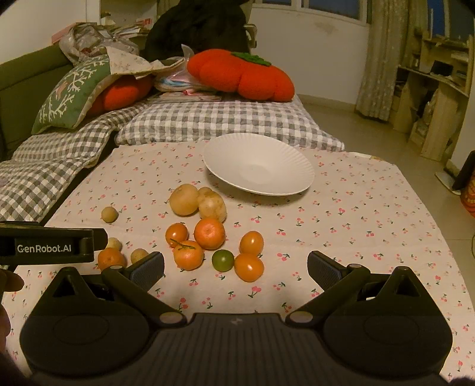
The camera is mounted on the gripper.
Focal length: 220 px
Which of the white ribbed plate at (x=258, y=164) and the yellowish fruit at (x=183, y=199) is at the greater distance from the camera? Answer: The white ribbed plate
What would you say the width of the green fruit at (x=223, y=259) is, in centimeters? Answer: 2.8 centimeters
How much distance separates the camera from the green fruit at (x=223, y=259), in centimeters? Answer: 26.7 centimeters
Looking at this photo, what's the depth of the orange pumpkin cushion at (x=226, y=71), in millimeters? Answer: 561 millimeters
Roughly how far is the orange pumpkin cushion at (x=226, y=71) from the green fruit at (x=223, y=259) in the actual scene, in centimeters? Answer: 53.5 centimeters
